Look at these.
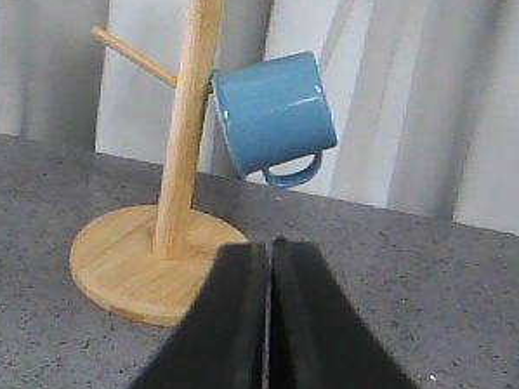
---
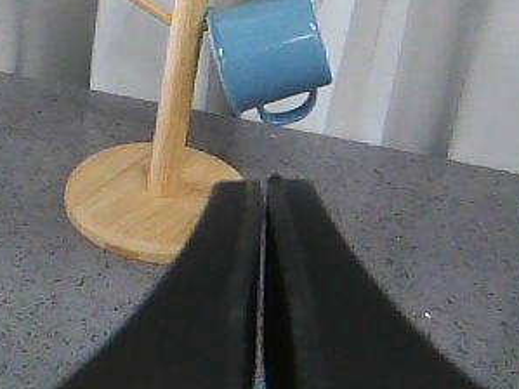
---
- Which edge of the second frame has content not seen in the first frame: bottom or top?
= bottom
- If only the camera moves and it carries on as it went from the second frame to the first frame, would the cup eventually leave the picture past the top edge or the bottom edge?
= the bottom edge
